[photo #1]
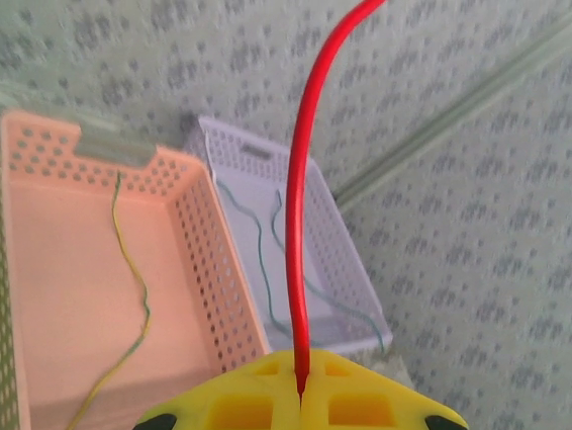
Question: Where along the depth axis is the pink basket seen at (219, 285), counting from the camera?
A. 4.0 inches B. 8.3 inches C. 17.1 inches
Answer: C. 17.1 inches

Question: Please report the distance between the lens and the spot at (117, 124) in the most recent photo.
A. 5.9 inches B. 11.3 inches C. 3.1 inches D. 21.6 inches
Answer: D. 21.6 inches

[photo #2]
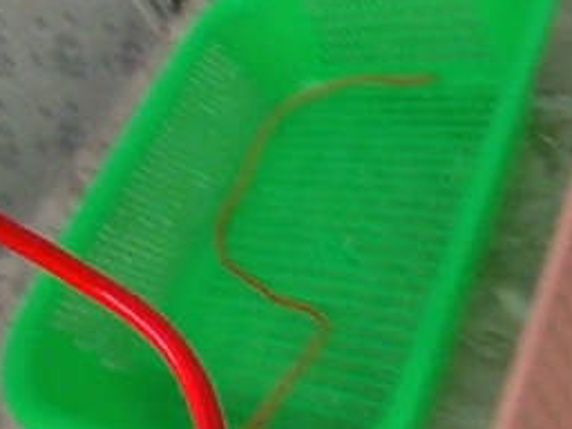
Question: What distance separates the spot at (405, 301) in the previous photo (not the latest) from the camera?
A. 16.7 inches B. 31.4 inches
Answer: B. 31.4 inches

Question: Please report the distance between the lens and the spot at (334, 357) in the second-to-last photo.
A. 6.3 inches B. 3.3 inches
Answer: B. 3.3 inches

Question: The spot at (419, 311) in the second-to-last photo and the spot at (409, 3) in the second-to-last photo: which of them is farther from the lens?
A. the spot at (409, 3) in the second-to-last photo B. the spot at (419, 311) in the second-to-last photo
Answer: B. the spot at (419, 311) in the second-to-last photo

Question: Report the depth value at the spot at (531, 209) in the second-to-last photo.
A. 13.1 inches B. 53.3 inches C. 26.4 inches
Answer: C. 26.4 inches

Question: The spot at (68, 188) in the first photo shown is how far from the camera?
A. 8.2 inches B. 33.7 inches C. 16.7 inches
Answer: C. 16.7 inches

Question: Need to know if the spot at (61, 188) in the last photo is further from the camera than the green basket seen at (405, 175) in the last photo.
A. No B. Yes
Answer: B. Yes

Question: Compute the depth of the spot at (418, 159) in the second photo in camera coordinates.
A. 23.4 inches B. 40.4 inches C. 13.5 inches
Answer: A. 23.4 inches

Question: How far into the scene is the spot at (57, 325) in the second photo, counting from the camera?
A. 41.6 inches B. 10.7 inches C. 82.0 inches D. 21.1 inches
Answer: D. 21.1 inches

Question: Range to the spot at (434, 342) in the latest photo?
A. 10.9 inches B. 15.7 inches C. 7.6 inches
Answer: B. 15.7 inches

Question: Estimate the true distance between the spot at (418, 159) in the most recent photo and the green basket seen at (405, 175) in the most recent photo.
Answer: 0.6 inches

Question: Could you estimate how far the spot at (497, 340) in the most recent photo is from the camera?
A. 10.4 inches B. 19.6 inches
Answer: B. 19.6 inches

